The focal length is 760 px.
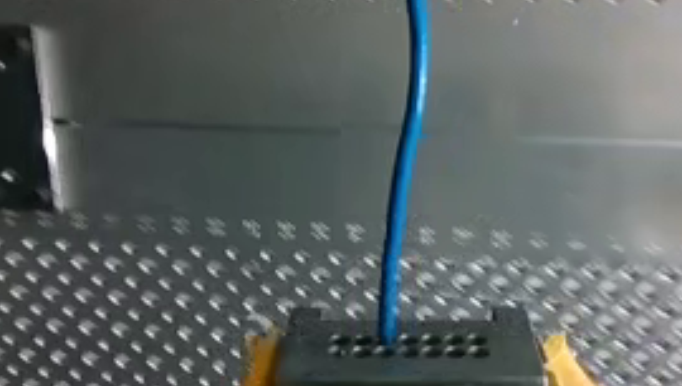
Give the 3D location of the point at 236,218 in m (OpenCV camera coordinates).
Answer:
(-0.058, 0.014, 0.430)

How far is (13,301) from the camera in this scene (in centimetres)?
46.3

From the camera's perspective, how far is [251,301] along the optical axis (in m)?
0.440

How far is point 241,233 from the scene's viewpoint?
17.00 inches

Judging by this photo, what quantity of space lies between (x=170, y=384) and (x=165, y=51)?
194mm

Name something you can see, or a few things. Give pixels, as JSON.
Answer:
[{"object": "thin blue cable", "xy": [412, 122]}]

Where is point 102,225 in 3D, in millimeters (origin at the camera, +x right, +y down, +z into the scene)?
(-135, 19, 445)

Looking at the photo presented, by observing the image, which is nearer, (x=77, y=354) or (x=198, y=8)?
(x=198, y=8)

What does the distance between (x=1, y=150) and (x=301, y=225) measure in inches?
6.74

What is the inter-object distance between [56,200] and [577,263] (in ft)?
0.958

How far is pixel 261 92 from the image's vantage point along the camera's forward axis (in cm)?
41.4

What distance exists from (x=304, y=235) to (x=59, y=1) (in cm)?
17.7

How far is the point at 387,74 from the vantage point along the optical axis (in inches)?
15.77

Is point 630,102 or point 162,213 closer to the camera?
point 630,102

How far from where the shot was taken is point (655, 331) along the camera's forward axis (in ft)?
1.318

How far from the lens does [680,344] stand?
0.401m

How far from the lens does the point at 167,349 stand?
1.491 feet

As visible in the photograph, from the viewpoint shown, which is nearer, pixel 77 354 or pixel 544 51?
pixel 544 51
